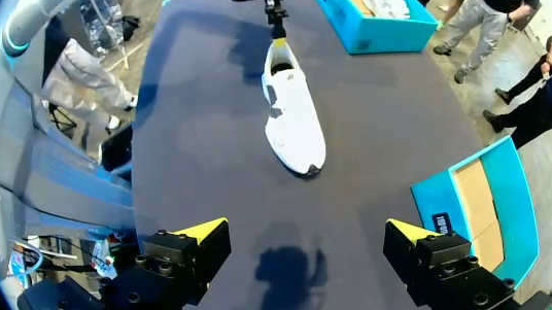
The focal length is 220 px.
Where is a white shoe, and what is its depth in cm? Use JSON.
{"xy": [292, 130], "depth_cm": 40.4}
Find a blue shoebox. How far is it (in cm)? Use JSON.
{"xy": [361, 34], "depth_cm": 52.8}
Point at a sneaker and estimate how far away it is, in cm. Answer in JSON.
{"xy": [462, 73], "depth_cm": 167.5}
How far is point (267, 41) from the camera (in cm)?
58.9
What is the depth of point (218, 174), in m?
0.429
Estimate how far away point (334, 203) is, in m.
0.432
